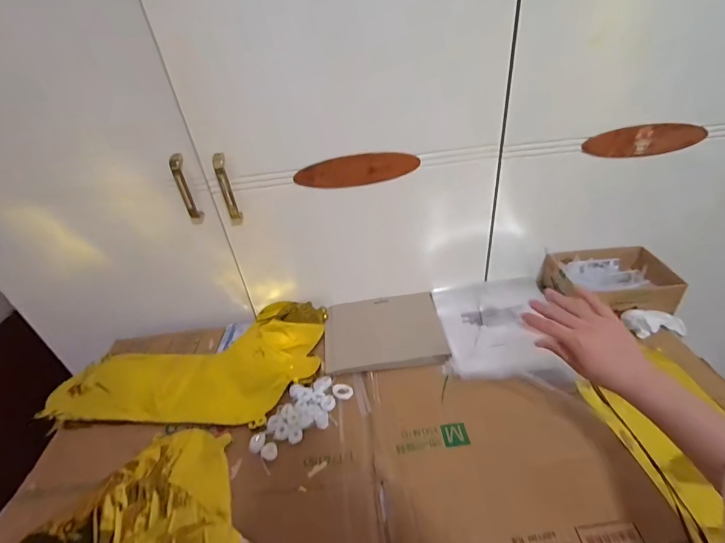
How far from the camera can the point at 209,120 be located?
23.01 inches

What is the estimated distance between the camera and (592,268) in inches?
28.93

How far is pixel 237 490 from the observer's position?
479 millimetres

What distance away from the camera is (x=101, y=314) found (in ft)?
2.504

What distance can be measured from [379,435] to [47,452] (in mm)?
492

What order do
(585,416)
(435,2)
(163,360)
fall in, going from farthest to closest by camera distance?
(163,360), (435,2), (585,416)

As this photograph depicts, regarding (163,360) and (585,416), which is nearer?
(585,416)

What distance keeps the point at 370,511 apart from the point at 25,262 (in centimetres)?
75.5

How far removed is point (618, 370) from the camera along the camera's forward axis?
39.8 cm

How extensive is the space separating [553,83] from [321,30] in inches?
15.16

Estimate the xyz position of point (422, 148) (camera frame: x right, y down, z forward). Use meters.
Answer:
(0.109, -0.222, 0.672)

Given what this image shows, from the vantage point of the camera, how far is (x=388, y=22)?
0.628 m

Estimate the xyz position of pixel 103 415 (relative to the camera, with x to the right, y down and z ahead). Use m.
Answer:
(-0.408, 0.226, 0.603)

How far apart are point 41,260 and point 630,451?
3.314 feet

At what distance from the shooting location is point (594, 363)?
1.350 feet

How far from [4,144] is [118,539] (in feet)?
2.113

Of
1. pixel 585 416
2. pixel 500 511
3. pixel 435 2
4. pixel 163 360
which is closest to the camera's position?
pixel 500 511

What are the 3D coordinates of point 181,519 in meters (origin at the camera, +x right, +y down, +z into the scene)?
(-0.215, 0.295, 0.455)

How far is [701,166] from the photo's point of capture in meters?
0.993

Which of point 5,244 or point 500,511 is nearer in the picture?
point 500,511

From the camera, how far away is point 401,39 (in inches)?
24.97

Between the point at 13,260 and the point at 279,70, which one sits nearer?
the point at 279,70

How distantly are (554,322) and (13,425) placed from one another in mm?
1136
